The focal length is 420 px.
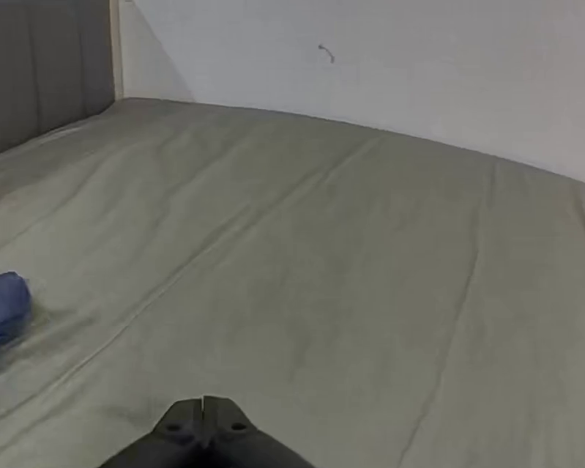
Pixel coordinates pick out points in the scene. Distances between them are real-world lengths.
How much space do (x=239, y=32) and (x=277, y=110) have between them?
8.87 inches

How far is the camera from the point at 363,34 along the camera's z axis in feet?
2.989

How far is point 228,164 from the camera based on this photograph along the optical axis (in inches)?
27.86

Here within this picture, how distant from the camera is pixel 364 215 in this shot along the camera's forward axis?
1.954 feet

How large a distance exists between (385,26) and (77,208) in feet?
2.554

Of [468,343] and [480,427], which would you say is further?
[468,343]

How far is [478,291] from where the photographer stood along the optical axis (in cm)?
47.0

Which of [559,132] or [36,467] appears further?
[559,132]

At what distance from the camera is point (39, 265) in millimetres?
412

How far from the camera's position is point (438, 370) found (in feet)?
1.185

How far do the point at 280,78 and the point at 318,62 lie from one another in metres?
0.107

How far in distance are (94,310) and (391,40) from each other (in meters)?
0.865

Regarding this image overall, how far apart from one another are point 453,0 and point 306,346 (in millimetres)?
849

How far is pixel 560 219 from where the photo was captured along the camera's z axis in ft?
2.250

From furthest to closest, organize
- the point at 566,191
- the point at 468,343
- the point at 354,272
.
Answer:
1. the point at 566,191
2. the point at 354,272
3. the point at 468,343

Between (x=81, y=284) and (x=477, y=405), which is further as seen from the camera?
(x=81, y=284)

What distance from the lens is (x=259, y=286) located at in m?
0.434

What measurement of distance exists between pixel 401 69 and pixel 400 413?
825 millimetres

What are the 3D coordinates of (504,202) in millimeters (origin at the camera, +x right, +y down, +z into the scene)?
(388, -55, 705)

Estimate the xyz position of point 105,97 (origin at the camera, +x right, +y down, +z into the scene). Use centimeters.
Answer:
(-49.9, -38.2, 101.8)

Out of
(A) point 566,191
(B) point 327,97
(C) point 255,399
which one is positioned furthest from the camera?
(B) point 327,97

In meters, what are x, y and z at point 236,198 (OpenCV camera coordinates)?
(-0.081, -0.052, 0.598)

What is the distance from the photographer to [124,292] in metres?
0.397
